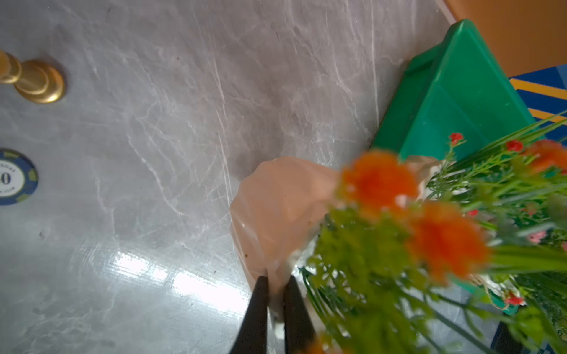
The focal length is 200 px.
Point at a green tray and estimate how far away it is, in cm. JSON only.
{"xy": [455, 95], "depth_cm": 30.3}
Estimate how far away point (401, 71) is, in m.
0.273
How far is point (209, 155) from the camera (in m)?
0.202
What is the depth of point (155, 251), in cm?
19.6
